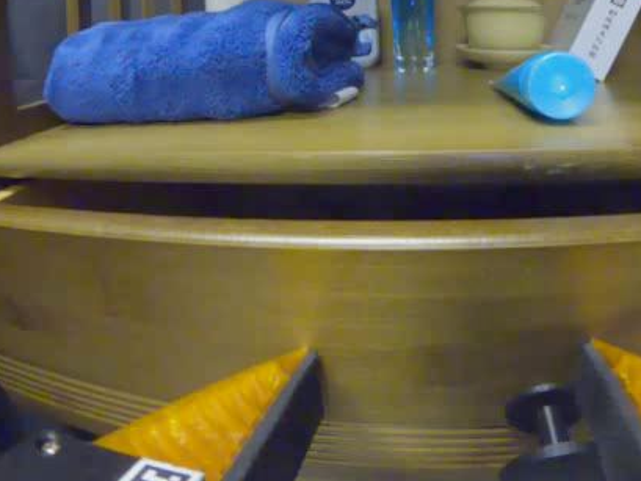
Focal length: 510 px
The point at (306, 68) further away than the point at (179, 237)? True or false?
True.

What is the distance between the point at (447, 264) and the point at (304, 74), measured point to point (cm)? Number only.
14.7

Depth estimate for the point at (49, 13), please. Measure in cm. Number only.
54.3

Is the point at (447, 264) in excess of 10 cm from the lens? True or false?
True.

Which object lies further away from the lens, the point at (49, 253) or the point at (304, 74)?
point at (304, 74)

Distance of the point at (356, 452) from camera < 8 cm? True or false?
False.

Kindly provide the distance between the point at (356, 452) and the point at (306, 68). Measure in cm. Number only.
19.6

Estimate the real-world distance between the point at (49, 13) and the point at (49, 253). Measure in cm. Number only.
56.1

